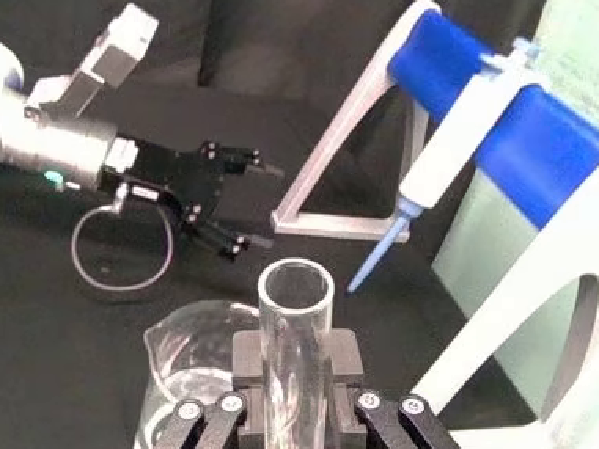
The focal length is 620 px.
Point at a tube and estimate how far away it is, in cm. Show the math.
Location: (296, 284)
Opposite edges: (263, 367), (329, 367)
Size in pixels = 329 − 263 = 66 px
Real size ≈ 1.7 cm
Distance from the camera = focal length × real size ÷ size in pixels = 620 × 1.7 ÷ 66 = 16.0 cm
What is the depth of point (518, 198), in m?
0.41
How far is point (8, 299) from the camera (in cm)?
50.4
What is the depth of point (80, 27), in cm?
88.4
